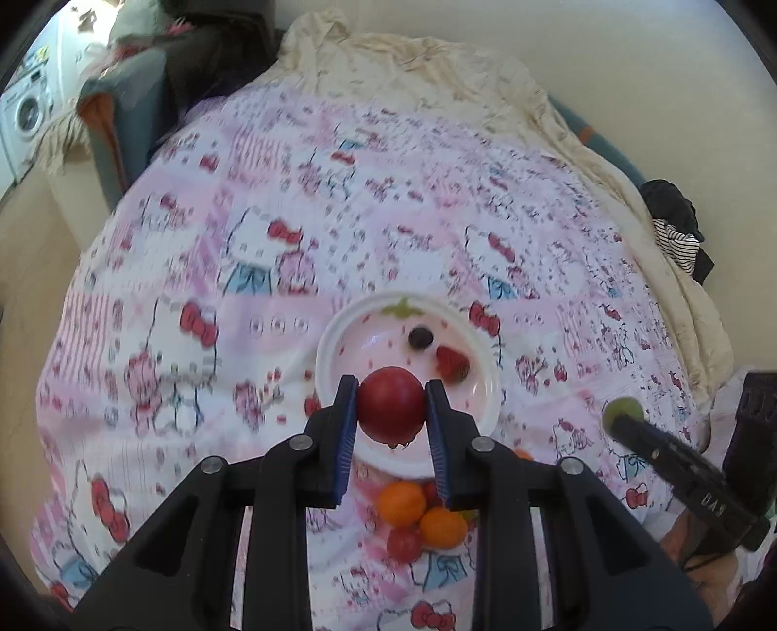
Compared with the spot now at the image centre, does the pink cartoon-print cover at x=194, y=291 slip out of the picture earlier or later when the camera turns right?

Earlier.

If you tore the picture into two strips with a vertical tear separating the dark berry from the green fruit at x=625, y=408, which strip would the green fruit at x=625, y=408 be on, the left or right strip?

Right.

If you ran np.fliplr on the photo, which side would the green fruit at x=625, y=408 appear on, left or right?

Left.

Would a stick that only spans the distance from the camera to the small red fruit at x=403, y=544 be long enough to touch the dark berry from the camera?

No.

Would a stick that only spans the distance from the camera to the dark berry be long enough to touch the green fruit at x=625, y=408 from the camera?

Yes.

